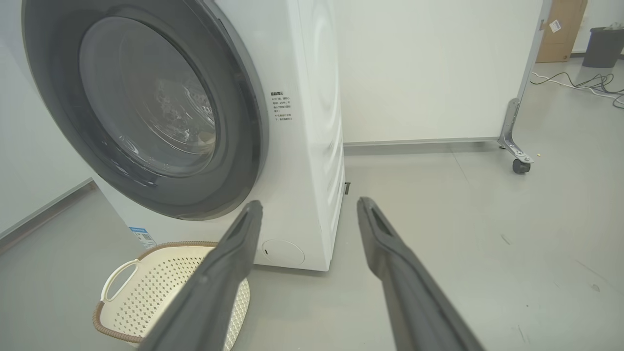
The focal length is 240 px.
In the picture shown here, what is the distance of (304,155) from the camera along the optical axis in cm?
41.6

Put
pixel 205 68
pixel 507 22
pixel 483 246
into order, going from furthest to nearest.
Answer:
pixel 507 22 → pixel 483 246 → pixel 205 68

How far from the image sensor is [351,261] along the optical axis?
2.079 feet

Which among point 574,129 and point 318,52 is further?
point 574,129

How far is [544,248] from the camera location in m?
0.57

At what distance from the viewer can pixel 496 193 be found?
30.24 inches

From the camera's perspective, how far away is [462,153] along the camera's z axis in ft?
3.32

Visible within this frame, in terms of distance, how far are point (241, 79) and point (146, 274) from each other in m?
0.53

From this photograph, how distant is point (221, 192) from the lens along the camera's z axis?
1.518 feet

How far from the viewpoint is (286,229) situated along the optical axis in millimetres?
529

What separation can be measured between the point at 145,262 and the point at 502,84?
1.24 meters

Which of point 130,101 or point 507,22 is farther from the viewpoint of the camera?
point 507,22

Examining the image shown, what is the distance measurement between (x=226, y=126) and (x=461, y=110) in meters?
0.90

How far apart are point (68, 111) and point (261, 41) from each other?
43.2 centimetres

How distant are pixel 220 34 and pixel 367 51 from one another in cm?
67.8

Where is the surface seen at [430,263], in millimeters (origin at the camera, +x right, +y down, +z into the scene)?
(295, 221, 588)

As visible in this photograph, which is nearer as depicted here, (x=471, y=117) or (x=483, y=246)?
(x=483, y=246)

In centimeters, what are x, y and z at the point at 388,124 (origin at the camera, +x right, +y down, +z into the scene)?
(31.7, -20.2, 97.9)

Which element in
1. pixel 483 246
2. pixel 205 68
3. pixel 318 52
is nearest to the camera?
pixel 205 68

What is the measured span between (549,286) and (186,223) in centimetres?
83.6

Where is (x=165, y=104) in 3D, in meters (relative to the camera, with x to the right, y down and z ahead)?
(-0.279, -0.134, 0.458)

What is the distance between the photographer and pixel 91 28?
38.0 cm

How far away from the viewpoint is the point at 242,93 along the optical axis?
338 mm
